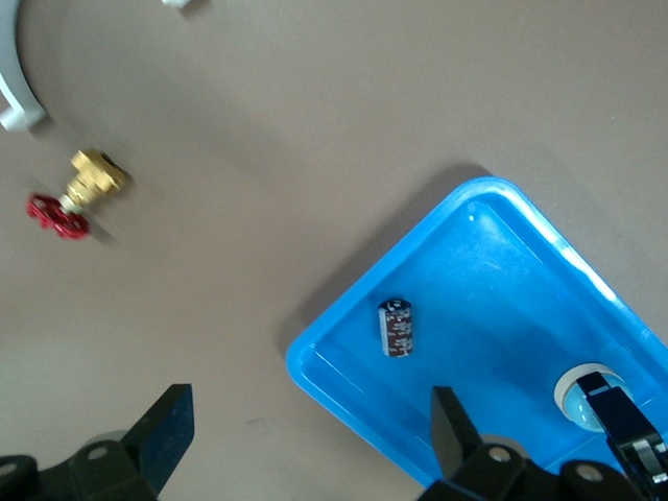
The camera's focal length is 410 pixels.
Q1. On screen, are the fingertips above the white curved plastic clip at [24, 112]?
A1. No.

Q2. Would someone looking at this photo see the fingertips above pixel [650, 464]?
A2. Yes.

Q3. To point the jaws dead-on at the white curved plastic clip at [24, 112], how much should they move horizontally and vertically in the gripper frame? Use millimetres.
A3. Move the gripper 246 mm left and 164 mm up.

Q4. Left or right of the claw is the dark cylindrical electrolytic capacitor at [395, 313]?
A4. Right, as far as I can tell.

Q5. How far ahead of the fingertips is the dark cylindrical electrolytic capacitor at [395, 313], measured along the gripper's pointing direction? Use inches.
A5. Close to 7.6 in.

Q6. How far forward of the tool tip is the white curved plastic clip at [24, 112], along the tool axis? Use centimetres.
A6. 17.8 cm ahead.

